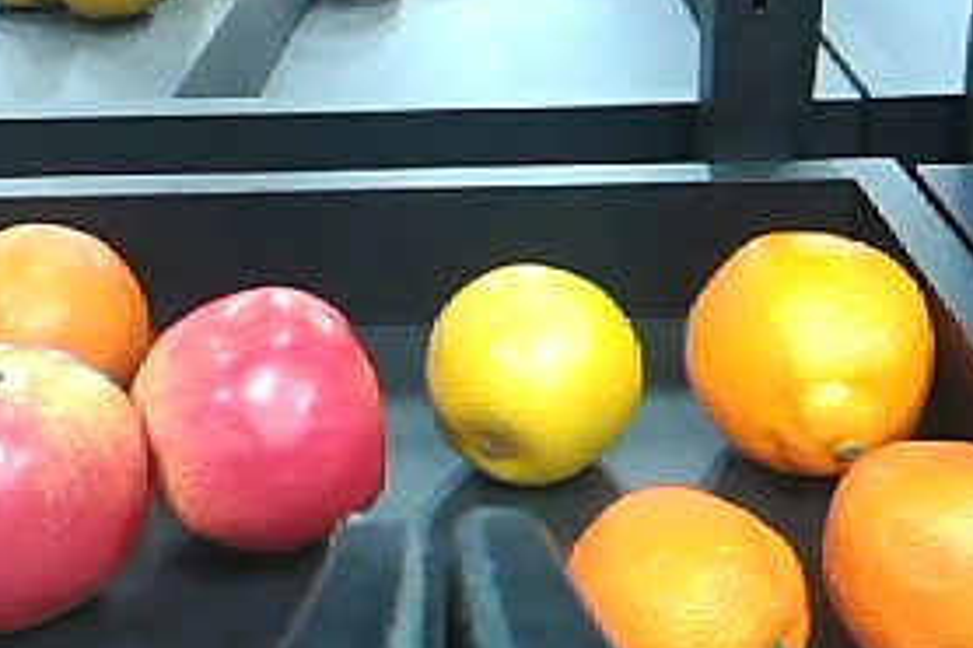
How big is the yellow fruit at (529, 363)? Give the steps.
Real span: about 8.3 cm
Opposite edges: (485, 274), (582, 468)
Apparent span = sqrt((582 - 485)^2 + (468 - 274)^2) = 217 px
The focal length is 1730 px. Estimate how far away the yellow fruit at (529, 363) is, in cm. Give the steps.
Distance from the camera = focal length * real span / apparent span = 1730 * 8.3 / 217 = 66.2 cm
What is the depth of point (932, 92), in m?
0.882
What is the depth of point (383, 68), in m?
1.192
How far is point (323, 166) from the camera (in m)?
0.901
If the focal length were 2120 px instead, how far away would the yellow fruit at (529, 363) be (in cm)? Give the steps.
Distance from the camera = focal length * real span / apparent span = 2120 * 8.3 / 217 = 81.1 cm
